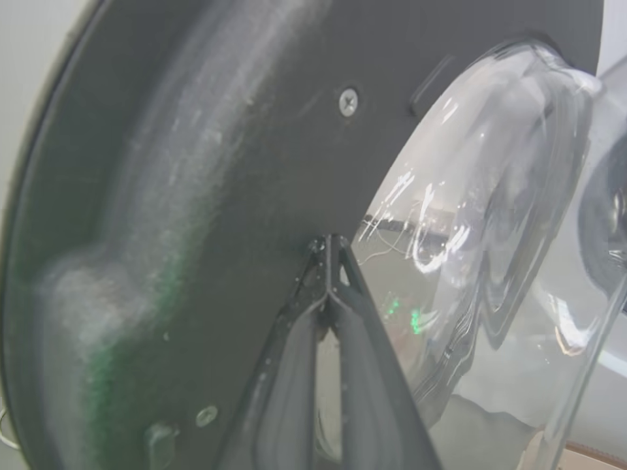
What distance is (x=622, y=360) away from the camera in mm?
428

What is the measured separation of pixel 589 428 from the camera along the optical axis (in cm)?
48.8

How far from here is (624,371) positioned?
423 mm

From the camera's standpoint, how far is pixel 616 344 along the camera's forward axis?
1.403 ft
